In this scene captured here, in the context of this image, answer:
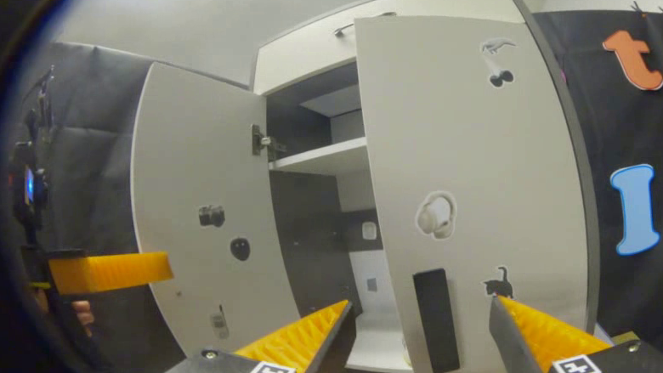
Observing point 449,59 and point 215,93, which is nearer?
point 449,59

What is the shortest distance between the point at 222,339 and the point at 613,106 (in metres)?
1.086

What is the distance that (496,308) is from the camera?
0.379 feet

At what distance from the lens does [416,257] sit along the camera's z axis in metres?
0.245

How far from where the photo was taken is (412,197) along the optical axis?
24.9cm

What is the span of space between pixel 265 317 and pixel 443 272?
318 mm

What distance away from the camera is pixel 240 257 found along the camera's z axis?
40.7cm

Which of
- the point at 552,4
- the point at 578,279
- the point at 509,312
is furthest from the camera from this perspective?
the point at 552,4

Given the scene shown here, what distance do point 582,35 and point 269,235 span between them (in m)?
1.072

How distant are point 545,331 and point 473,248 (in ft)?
0.557

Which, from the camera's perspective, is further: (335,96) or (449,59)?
(335,96)

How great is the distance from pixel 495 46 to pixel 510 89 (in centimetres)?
7.1

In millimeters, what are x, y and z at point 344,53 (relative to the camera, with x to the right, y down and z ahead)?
(6, -251, 412)

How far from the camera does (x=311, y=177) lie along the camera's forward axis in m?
0.637

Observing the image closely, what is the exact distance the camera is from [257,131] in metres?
0.487

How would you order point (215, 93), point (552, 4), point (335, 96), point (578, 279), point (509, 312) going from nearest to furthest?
point (509, 312) → point (578, 279) → point (215, 93) → point (335, 96) → point (552, 4)

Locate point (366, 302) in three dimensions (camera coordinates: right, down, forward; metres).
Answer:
(0.078, 0.360, 0.688)

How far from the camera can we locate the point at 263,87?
50.5cm

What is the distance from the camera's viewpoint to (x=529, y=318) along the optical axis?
0.092 metres

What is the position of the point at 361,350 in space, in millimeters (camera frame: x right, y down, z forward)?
(34, 388, 477)

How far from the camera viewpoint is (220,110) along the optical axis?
1.361 ft

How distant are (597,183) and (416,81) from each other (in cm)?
68.7

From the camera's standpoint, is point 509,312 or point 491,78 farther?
point 491,78
